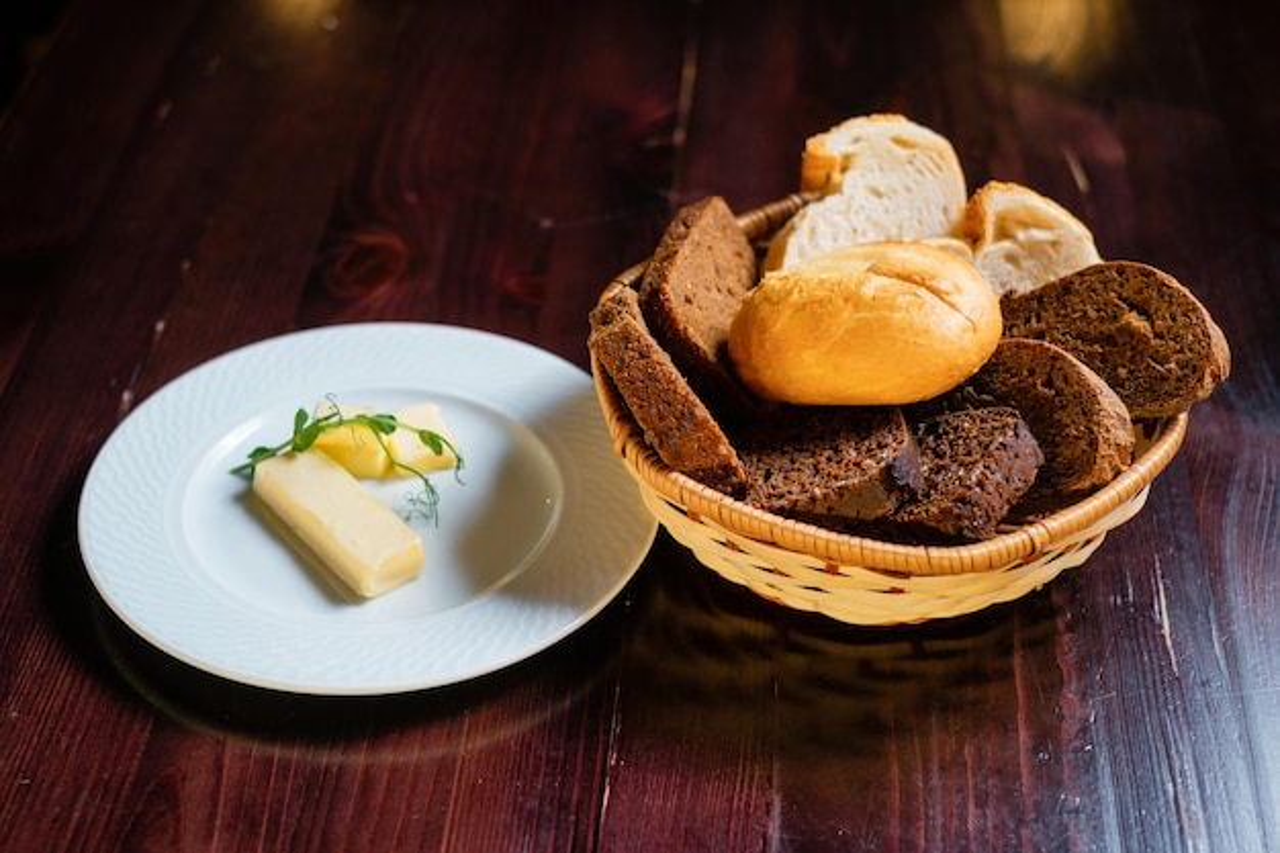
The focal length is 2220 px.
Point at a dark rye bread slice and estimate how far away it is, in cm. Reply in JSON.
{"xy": [1127, 334], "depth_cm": 73.9}
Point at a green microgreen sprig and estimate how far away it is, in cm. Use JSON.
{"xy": [377, 430], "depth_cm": 76.8}
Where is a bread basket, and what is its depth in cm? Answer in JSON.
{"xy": [865, 559], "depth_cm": 66.4}
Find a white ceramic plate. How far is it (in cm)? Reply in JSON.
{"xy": [477, 549], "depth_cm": 75.3}
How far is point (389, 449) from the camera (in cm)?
77.7
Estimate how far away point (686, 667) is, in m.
0.718
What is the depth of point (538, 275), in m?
0.920
